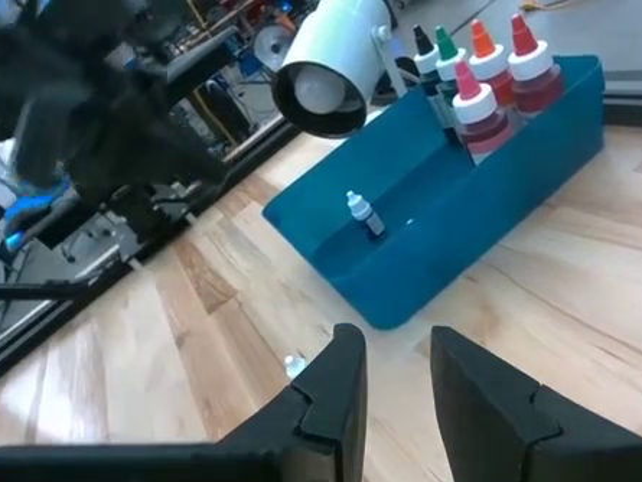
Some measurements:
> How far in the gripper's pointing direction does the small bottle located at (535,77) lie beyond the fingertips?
Close to 25.0 cm.
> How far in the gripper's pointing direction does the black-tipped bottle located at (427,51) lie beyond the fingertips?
Close to 37.1 cm.
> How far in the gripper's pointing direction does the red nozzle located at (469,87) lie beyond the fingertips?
Close to 23.4 cm.
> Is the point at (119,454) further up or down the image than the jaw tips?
The point at (119,454) is further down in the image.
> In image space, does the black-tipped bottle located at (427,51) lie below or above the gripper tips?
In the 2D image, the black-tipped bottle located at (427,51) is above the gripper tips.
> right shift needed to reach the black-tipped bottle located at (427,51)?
Yes
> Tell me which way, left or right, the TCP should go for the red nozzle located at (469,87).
For the red nozzle located at (469,87), it's right.
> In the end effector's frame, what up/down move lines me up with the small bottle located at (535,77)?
In gripper coordinates, the vertical correction needed to align with the small bottle located at (535,77) is 6.3 cm up.
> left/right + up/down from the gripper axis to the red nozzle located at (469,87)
The in-plane displacement from the gripper axis to the red nozzle located at (469,87) amounts to 6.5 cm to the right and 5.6 cm up.
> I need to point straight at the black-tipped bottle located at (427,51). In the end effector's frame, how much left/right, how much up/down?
Move the gripper 5.6 cm to the right and 8.7 cm up.
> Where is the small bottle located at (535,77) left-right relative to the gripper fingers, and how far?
Roughly 11.4 cm to the right.
